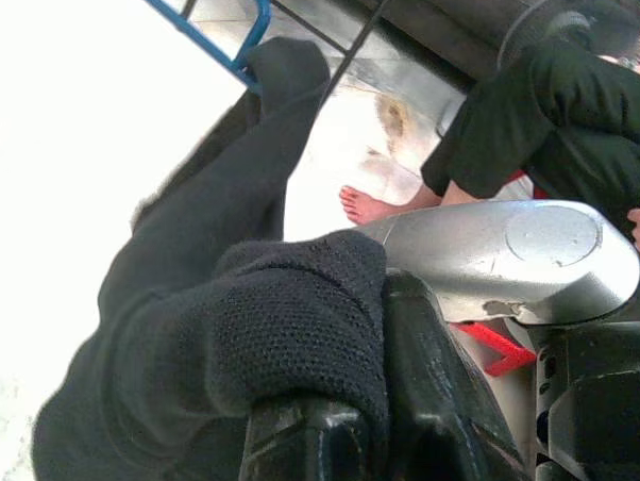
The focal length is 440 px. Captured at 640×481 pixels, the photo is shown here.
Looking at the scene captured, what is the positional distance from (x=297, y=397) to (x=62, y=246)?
0.888 m

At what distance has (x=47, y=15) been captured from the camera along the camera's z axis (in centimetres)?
101.6

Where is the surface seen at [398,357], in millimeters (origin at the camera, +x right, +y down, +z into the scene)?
(11, 17, 62)

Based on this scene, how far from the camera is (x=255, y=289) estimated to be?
66 mm

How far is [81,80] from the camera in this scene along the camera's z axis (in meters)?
0.978

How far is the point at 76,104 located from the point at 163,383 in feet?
3.461

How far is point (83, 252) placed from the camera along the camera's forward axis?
815mm

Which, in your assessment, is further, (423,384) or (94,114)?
(94,114)

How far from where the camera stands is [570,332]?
284mm

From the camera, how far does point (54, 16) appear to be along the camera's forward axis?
102.3 cm

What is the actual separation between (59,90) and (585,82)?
3.397 feet

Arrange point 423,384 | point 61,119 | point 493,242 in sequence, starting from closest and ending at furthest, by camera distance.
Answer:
point 423,384 → point 493,242 → point 61,119

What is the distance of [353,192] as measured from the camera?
1.361 metres

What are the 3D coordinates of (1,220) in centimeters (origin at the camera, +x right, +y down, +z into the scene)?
(-58.1, -3.6, 77.6)

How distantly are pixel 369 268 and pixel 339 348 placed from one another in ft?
0.060

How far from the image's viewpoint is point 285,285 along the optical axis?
6.4cm

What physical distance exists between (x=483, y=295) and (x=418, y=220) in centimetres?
8.1

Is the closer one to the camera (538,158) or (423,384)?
(423,384)

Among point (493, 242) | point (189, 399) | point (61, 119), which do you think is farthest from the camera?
point (61, 119)

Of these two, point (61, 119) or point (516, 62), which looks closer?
point (516, 62)

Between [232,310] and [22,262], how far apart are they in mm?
868

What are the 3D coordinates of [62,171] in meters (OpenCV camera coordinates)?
(-0.524, -0.140, 0.866)

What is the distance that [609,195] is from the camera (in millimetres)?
748
